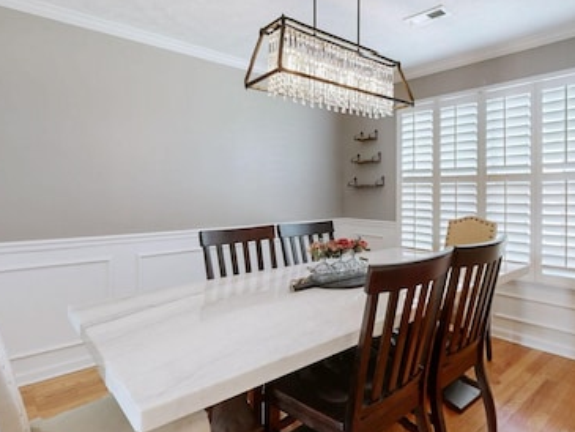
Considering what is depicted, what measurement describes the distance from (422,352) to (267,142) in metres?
2.80

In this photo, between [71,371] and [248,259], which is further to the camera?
[71,371]

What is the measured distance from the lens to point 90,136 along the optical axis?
9.98ft

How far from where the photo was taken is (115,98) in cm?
311

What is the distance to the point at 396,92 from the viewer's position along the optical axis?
377 cm

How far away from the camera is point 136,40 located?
10.3 ft

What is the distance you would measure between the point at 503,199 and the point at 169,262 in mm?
2831

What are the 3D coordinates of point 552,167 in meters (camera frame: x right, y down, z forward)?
(2.02, -0.36, 2.53)

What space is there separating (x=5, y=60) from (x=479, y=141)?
11.4ft

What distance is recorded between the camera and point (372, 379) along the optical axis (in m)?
1.49

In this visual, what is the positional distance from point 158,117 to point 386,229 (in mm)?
2400

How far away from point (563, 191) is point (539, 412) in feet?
4.96

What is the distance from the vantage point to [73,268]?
9.99ft

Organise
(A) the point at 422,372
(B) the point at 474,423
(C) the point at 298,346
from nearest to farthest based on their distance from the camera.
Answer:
(C) the point at 298,346, (A) the point at 422,372, (B) the point at 474,423

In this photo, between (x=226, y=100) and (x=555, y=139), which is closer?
(x=555, y=139)

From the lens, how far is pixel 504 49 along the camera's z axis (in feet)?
9.19

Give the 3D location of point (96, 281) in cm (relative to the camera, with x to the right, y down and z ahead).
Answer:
(-134, 46, 313)

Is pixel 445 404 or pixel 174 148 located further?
pixel 174 148

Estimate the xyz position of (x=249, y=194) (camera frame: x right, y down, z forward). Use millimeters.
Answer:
(-318, -219, 3795)

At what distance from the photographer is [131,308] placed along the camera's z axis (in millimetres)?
1743

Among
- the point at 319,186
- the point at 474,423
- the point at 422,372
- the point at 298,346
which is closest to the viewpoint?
the point at 298,346

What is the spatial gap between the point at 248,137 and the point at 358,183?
1.34m

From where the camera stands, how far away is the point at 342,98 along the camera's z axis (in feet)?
6.77
